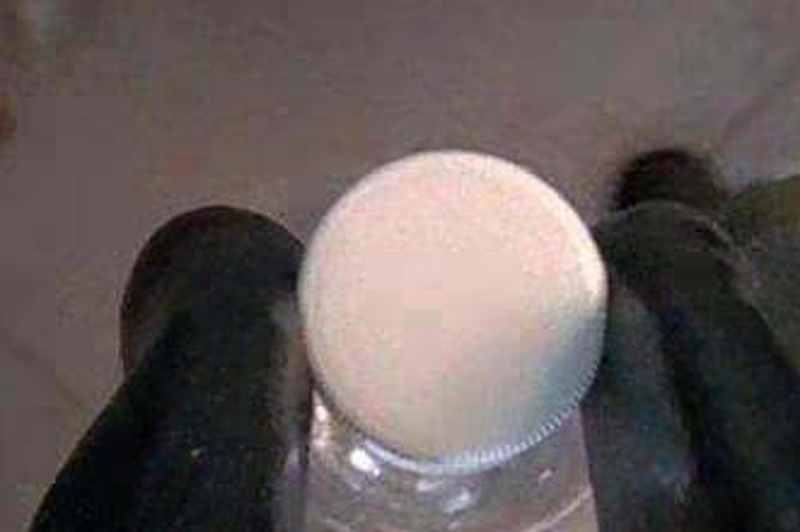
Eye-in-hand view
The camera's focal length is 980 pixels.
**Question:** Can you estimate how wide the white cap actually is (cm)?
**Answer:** 2.7

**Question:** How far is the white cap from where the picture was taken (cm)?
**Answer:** 8.8

